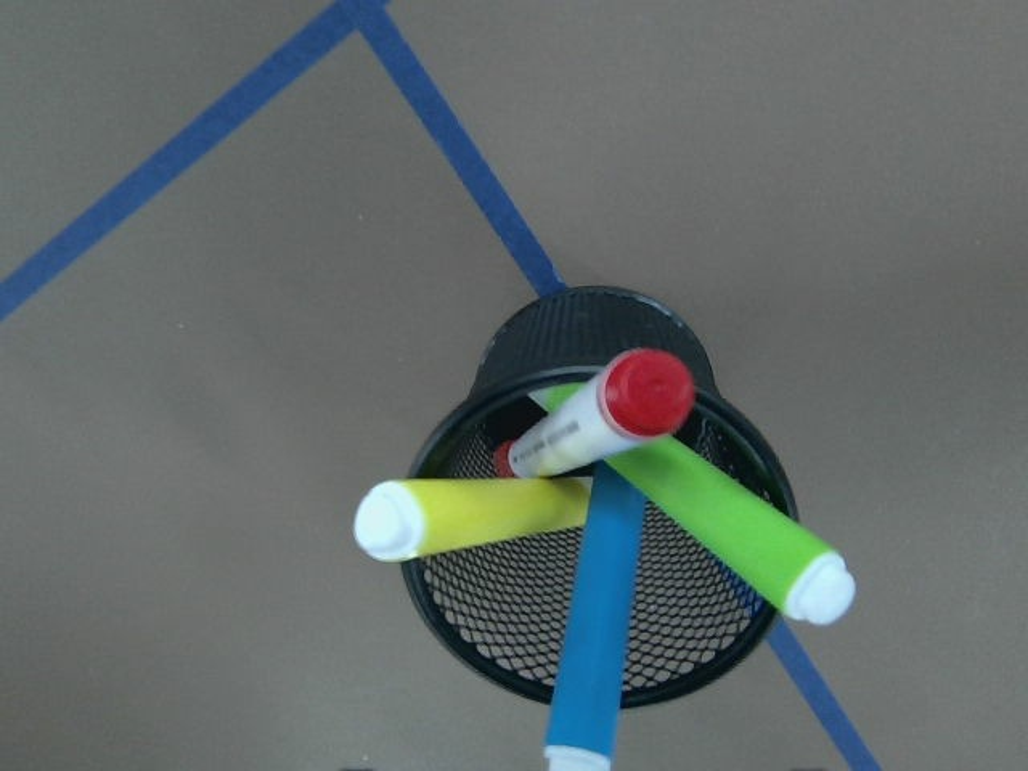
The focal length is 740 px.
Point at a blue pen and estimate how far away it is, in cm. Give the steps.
Position in the image: (587, 691)
Edge pixels: (569, 615), (629, 624)
Apparent span = sqrt((629 - 569)**2 + (624 - 615)**2) = 61 px
Real span ~ 1.5 cm
Depth = focal length * real span / apparent span = 740 * 1.5 / 61 = 18.2 cm
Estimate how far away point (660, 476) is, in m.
0.174
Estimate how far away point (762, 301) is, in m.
0.240
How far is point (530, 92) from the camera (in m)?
0.226
